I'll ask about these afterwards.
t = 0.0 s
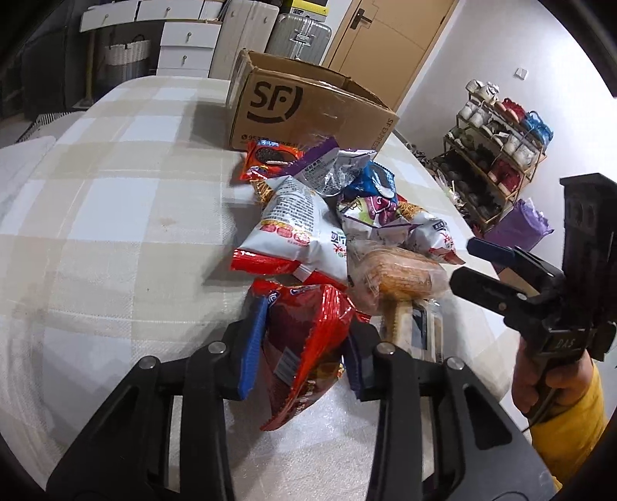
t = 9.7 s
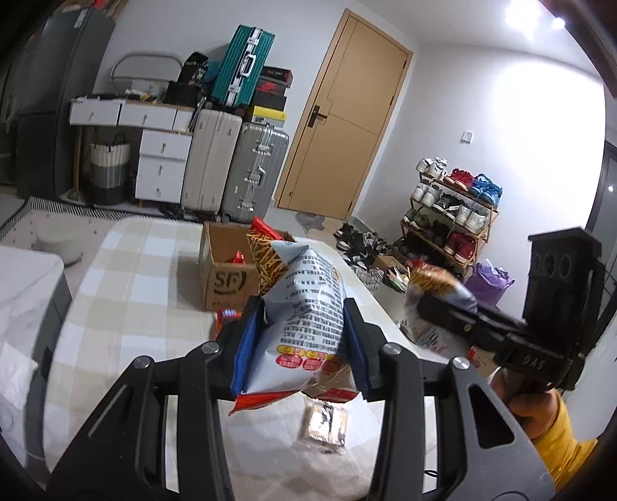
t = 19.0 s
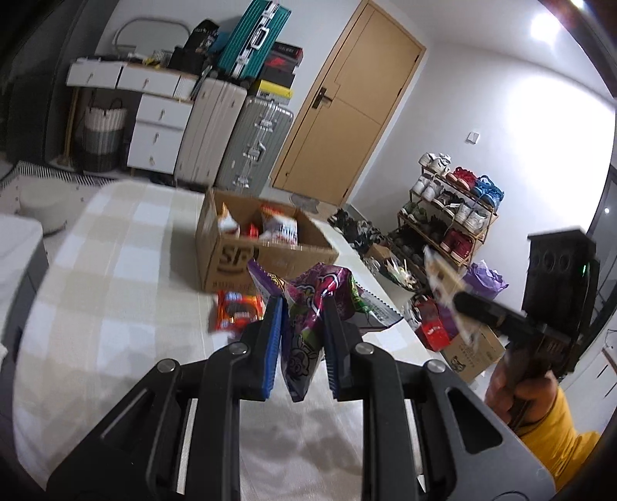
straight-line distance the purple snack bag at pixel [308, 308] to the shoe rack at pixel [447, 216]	184.7 cm
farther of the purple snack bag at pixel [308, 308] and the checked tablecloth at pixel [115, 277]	the checked tablecloth
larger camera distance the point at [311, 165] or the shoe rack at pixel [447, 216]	the point at [311, 165]
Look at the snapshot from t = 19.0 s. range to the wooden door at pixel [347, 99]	199.4 cm
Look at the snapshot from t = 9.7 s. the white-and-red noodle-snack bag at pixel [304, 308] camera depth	10.0 cm
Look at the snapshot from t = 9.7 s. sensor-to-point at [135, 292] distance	34.8 cm
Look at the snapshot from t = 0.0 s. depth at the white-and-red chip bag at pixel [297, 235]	14.0 cm
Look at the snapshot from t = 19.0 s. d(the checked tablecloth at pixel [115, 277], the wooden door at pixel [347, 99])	238.9 cm
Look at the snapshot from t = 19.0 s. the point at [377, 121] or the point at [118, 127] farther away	the point at [377, 121]
